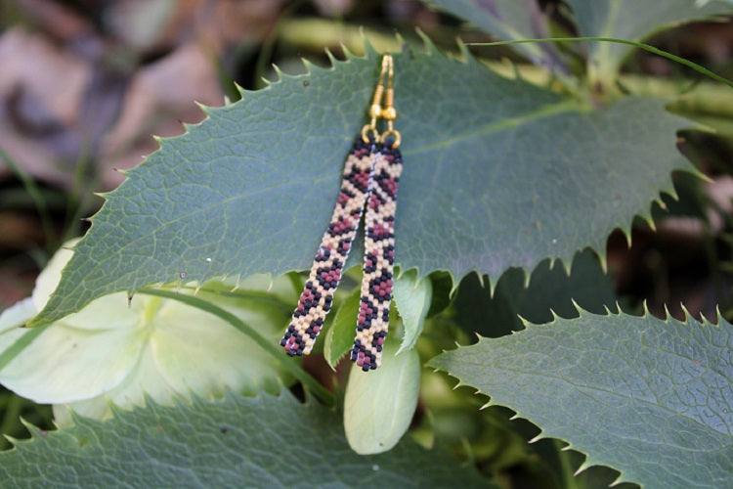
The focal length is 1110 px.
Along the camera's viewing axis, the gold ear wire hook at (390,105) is 24.9 cm out.
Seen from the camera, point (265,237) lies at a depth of 23.1 cm.
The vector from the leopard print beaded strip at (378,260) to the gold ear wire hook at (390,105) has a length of 3.8 cm.
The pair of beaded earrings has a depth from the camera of 23.6 cm.
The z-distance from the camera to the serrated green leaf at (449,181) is 25.0 cm.
